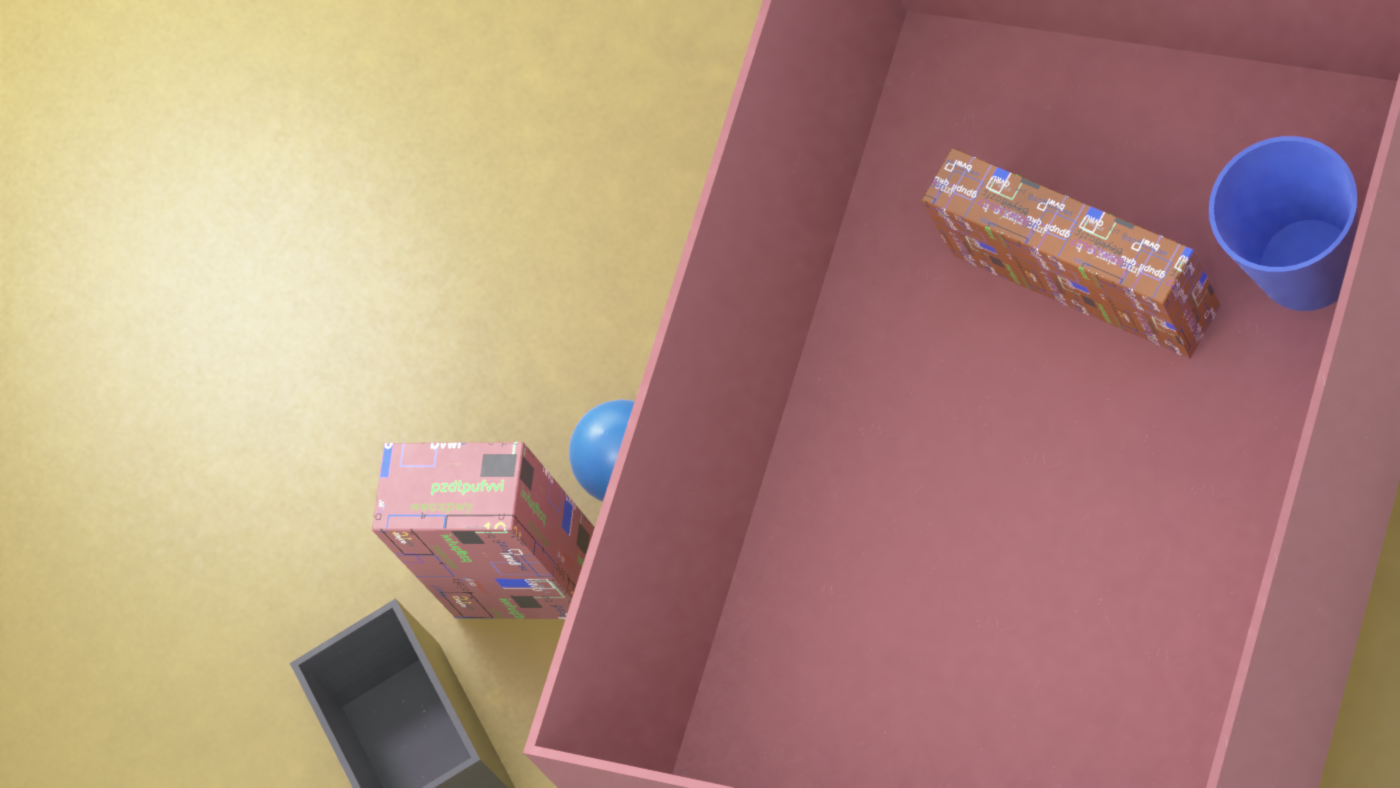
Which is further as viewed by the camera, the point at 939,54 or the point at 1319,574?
the point at 939,54

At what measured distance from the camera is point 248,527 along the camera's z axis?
123.40 inches

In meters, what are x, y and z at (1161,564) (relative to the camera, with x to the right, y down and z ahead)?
(0.281, 0.104, 2.937)

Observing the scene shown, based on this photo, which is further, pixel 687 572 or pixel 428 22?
pixel 428 22

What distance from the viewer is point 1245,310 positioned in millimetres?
2988

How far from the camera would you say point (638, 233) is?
3137mm

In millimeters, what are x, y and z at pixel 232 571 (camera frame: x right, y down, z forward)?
(-303, 115, 3125)

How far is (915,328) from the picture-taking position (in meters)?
3.048

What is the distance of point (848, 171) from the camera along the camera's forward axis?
3.089 m

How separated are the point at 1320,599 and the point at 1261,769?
119 millimetres

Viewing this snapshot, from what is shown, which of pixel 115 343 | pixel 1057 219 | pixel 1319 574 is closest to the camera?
pixel 1319 574

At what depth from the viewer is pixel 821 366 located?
3057mm

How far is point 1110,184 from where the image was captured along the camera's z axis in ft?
10.002

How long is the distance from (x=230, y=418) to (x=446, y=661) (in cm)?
24.7

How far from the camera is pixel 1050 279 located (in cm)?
299.1

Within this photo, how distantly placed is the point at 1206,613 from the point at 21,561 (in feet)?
2.608

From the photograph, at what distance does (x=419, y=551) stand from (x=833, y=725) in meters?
0.275
